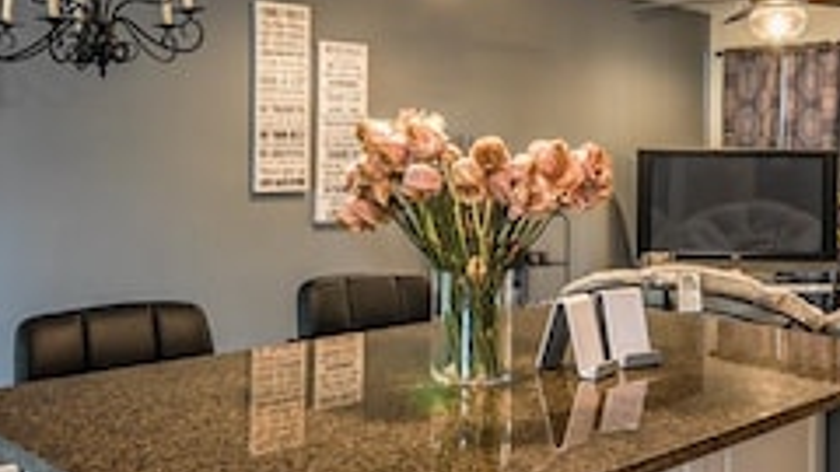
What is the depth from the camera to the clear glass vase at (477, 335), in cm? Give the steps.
Edge pixels: (466, 276), (466, 387)
True size parallel to the image plane ~ 22.2 cm
Apparent size = 387 - 276 = 111 px
Focal length ~ 1030 px
Distance from the camera = focal length * true size / apparent size = 1030 * 22.2 / 111 = 206.0 cm
